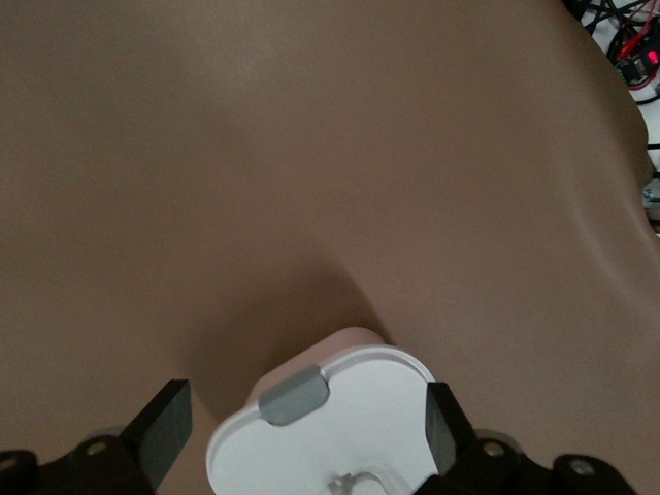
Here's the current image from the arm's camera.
Depth to the surface at (36, 387), please.
Answer:
around 518 millimeters
Depth to the surface at (150, 90), please.
Answer:
around 466 millimeters
Depth to the surface at (364, 281), please.
Answer:
around 512 millimeters
Depth to the surface at (604, 176), please.
Answer:
around 504 millimeters
Depth to the surface at (264, 120), please.
Answer:
around 476 millimeters
Depth to the surface at (325, 369), please.
Answer:
around 368 millimeters
i need the depth for the surface at (378, 202)
Answer:
around 497 millimeters
Please determine how far apart the surface at (150, 90) and the surface at (604, 176) are.
Answer:
around 570 millimeters
